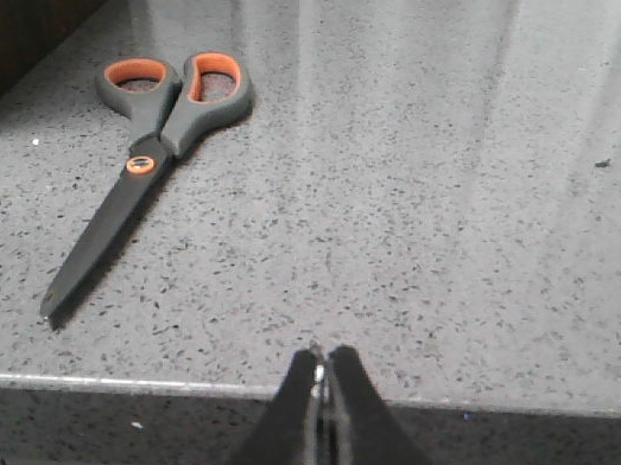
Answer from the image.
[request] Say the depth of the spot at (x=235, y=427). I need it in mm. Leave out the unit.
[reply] 166
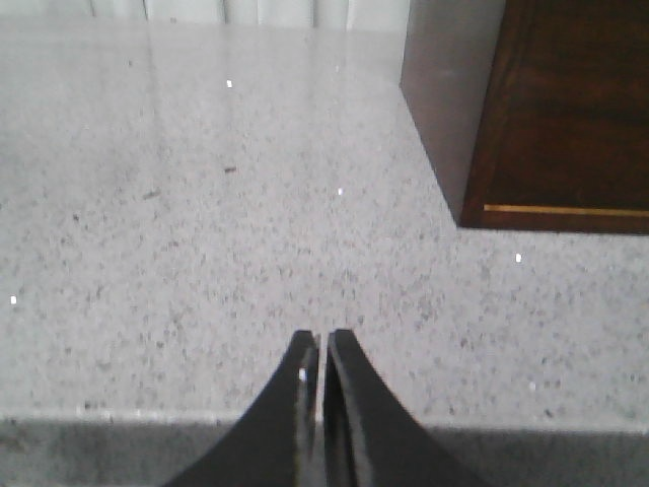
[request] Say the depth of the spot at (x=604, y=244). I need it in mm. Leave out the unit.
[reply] 261
